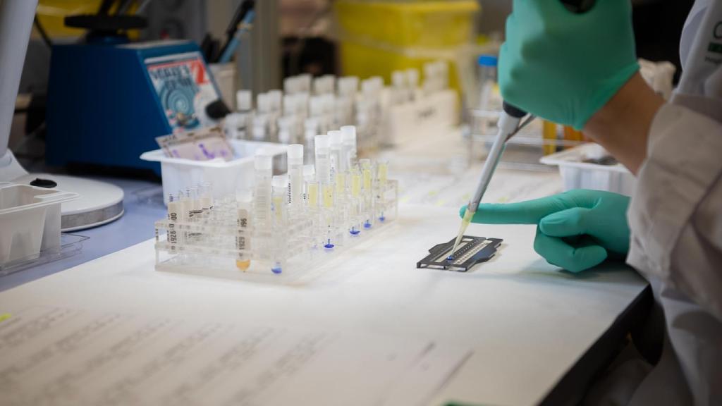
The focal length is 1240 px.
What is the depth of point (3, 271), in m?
1.229
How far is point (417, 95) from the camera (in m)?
2.004
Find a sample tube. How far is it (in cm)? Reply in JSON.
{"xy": [279, 222], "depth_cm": 120.2}
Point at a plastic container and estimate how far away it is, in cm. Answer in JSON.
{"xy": [215, 168], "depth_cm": 144.5}
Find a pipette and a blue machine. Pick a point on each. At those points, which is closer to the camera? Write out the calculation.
Pipette: at (490, 165), depth ≈ 120.4 cm
Blue machine: at (123, 99), depth ≈ 160.5 cm
Compare the depths: 120.4 < 160.5
Answer: pipette
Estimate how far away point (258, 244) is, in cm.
119.3
